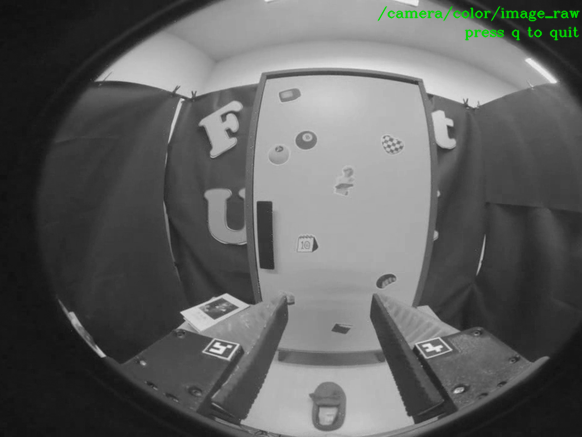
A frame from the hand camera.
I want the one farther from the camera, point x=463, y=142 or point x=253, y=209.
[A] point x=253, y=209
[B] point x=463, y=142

B

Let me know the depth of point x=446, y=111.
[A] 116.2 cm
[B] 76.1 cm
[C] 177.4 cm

B

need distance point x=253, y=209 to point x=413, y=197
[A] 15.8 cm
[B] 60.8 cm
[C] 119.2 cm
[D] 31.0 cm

D

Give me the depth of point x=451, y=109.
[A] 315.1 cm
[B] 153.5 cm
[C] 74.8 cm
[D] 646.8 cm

C

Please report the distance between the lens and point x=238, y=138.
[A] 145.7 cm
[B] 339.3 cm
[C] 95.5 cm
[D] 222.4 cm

C

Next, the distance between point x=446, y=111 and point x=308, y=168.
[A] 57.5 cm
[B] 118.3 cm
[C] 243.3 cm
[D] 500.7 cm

B

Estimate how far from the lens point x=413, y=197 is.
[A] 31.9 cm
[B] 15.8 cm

A

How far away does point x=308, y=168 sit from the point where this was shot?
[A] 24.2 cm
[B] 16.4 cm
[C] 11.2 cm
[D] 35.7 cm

D

